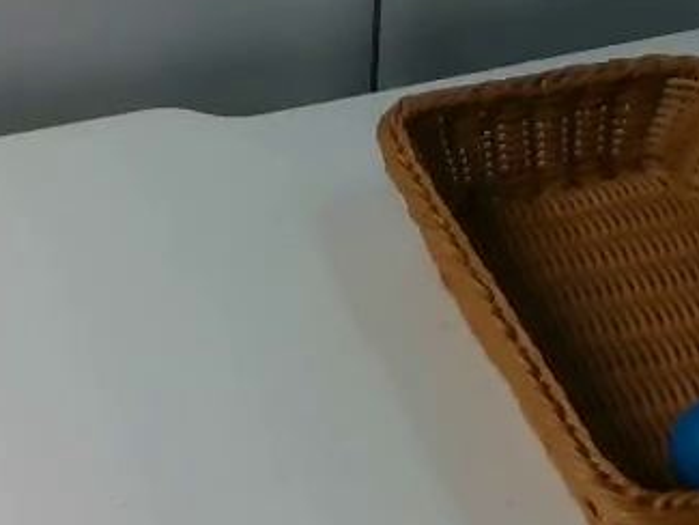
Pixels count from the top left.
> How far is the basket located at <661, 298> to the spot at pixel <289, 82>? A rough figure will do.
31 centimetres.
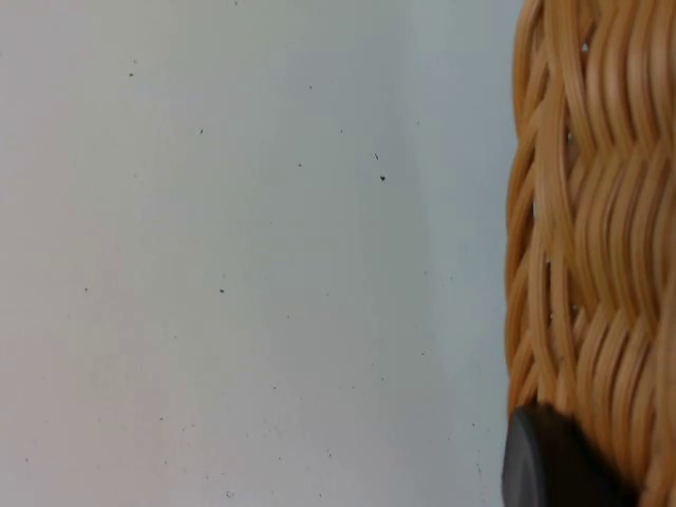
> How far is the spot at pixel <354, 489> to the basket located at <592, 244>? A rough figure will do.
21 centimetres.
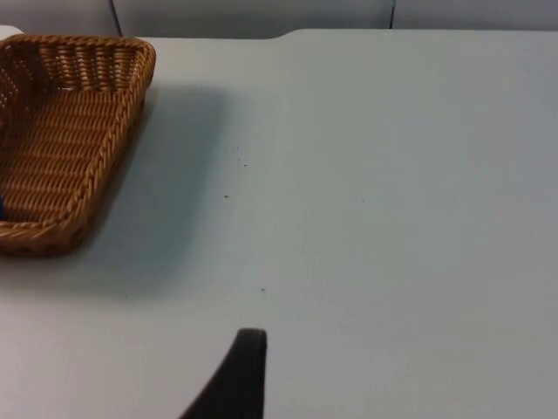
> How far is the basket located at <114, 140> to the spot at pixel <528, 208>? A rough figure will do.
38 centimetres.
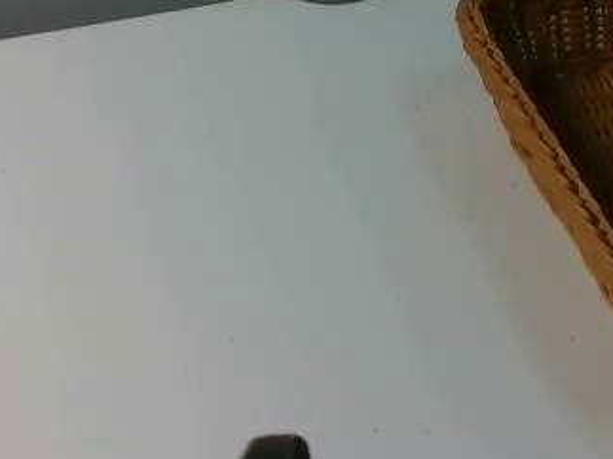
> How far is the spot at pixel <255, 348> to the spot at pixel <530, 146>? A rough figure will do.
17 centimetres.
